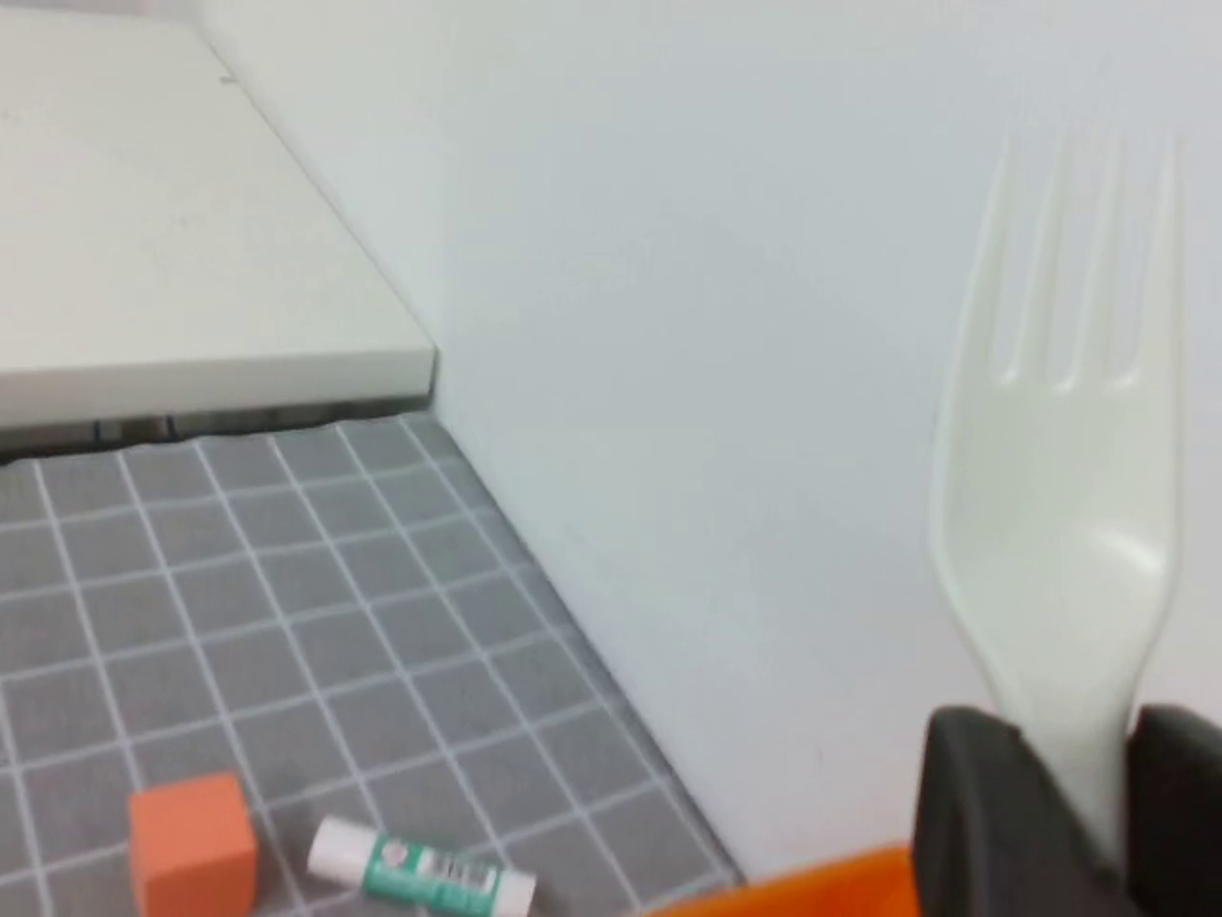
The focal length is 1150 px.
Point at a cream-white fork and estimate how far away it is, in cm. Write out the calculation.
Pixel: (1058, 514)
Edge pixels: (933, 499), (1179, 505)
Apparent size = √((1179 - 933)² + (505 - 499)²) = 246 px
Real size ≈ 2.8 cm
Distance from the camera = focal length · real size / apparent size = 1150 · 2.8 / 246 = 13.1 cm
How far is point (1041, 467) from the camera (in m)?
0.137
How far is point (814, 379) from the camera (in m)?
0.436
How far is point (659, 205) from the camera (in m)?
0.507
